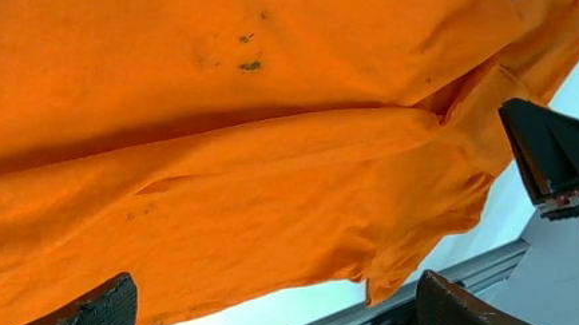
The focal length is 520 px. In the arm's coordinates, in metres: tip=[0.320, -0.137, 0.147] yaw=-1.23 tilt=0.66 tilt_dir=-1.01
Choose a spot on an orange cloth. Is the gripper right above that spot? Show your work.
Orange cloth: at (95, 92)
Going straight down, the gripper lands at: (89, 92)
Gap right in the picture: about 0.003 m
Gap up in the picture: about -0.001 m
Picture right, in the arm's axes = (cos(yaw), sin(yaw)) = (cos(-1.23), sin(-1.23)) = (0.334, -0.942)
Picture up, in the arm's axes = (-sin(yaw), cos(yaw)) = (0.942, 0.334)
Move = gap right * picture right + gap up * picture up = 0.003 * (0.334, -0.942) + (-0.001) * (0.942, 0.334) = (0.000, -0.003) m
Target = tip + move = (0.320, -0.137) + (0.000, -0.003) = (0.320, -0.140) m
Length of the move = sqrt(0.000^2 + (-0.003)^2) = 0.003 m
Lined up (within 0.02 m)? 0.003 < 0.02, so yes
